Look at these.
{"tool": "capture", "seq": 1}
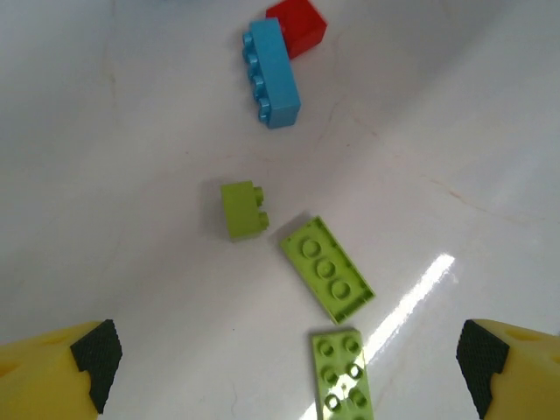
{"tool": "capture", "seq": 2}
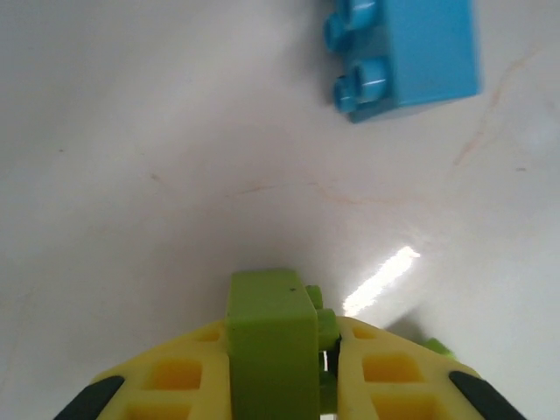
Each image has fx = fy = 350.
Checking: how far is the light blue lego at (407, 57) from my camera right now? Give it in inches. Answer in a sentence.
The depth of the light blue lego at (407, 57) is 2.8 in.
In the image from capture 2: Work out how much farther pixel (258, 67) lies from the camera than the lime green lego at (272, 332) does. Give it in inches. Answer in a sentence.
Seen from the camera, pixel (258, 67) lies further off than the lime green lego at (272, 332) by about 1.0 in.
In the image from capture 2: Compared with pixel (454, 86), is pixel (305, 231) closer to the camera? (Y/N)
N
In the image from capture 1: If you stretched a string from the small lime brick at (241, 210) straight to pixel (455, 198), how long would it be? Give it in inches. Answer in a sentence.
A straight line from the small lime brick at (241, 210) to pixel (455, 198) would be 6.2 in long.
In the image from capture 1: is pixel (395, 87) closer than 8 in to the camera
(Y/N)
N
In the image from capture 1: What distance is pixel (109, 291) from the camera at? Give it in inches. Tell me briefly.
In camera coordinates, pixel (109, 291) has a depth of 8.4 in.
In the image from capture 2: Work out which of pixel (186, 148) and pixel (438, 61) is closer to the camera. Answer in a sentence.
Comparing pixel (186, 148) and pixel (438, 61), the smaller distance from the camera belongs to pixel (438, 61).
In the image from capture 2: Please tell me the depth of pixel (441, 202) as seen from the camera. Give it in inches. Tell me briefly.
Pixel (441, 202) appears at a camera distance of 4.2 in.
